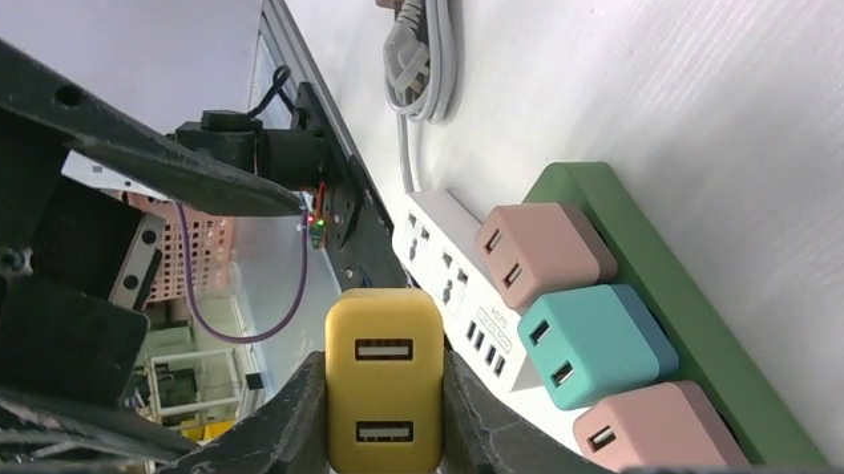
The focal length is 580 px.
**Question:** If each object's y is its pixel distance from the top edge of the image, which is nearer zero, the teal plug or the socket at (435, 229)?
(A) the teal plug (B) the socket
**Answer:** B

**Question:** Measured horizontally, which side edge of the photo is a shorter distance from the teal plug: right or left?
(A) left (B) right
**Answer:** B

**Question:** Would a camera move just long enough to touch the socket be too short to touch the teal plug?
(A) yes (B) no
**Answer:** B

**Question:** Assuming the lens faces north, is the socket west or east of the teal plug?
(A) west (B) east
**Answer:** A

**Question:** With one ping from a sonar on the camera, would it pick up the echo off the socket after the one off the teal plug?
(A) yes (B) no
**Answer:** A

